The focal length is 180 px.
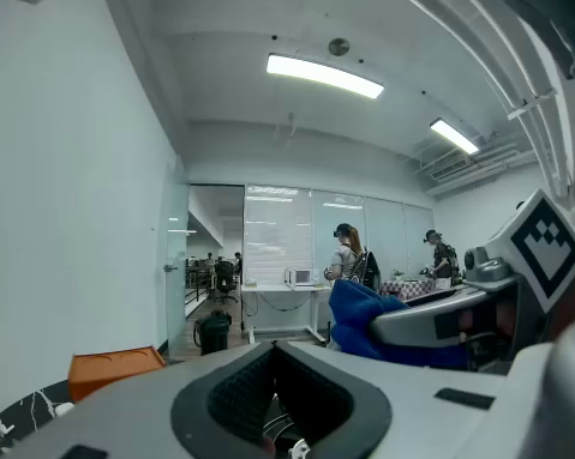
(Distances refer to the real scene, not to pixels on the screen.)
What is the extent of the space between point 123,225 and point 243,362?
1634 millimetres

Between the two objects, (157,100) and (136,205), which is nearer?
(136,205)

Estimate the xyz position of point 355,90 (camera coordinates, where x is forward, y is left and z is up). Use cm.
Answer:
(189.4, -84.1, 168.8)

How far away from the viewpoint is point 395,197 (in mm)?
3470

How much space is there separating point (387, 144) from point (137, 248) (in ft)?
14.22

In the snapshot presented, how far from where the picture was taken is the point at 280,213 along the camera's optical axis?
9.620 feet

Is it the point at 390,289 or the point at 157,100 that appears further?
the point at 390,289

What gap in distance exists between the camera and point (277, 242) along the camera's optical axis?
2836 mm

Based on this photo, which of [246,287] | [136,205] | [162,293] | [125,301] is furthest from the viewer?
[246,287]

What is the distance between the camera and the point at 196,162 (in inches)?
105.68

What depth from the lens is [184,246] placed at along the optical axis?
2.50 metres

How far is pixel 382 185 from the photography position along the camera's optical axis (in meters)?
3.42

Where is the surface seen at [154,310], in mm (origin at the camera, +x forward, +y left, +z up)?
(1509, 1413, -848)

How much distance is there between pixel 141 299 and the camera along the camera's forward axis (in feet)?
4.25

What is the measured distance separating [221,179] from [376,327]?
2997mm

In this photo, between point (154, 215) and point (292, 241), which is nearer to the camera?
point (154, 215)

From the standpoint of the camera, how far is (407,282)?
255.2 cm

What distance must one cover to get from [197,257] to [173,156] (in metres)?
2.03

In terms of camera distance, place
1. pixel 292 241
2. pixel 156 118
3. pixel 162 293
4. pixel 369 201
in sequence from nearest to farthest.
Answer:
pixel 156 118 → pixel 162 293 → pixel 292 241 → pixel 369 201

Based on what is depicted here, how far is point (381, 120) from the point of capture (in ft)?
8.95

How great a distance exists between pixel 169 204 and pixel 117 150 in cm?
113.0

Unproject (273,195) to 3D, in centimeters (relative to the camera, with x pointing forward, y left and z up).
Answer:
(296.1, 23.1, 55.4)

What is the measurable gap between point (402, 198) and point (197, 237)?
4.29 metres
